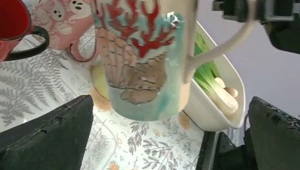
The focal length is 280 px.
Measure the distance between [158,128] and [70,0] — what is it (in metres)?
0.28

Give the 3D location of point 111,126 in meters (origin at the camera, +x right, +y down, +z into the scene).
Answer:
(-0.062, 0.067, 0.457)

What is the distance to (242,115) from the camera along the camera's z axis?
2.188ft

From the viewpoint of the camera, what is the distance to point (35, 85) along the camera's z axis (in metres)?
0.40

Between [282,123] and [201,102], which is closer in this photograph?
[282,123]

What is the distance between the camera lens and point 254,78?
0.87 m

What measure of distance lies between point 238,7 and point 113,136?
325mm

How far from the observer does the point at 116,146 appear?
44.4 cm

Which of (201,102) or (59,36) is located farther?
(201,102)

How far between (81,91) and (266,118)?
36.9 cm

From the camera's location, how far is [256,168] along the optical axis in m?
0.55

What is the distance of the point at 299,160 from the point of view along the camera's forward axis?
0.09m

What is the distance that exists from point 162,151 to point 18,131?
43.6 centimetres

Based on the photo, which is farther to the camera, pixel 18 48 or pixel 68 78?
pixel 68 78

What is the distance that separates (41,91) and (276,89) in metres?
0.73

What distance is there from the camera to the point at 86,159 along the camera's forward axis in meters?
0.39

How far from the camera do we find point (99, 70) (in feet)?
1.56

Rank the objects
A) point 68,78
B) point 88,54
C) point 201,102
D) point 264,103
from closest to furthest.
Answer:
1. point 264,103
2. point 68,78
3. point 88,54
4. point 201,102

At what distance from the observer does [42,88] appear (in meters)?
0.40

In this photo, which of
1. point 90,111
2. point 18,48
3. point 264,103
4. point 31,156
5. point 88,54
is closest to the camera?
point 31,156

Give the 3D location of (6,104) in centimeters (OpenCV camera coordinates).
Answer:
(-17.5, 2.4, 35.4)

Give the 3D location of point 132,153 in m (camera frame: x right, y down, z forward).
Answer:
(-0.028, 0.111, 0.461)

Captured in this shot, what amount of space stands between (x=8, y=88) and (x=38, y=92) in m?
0.04
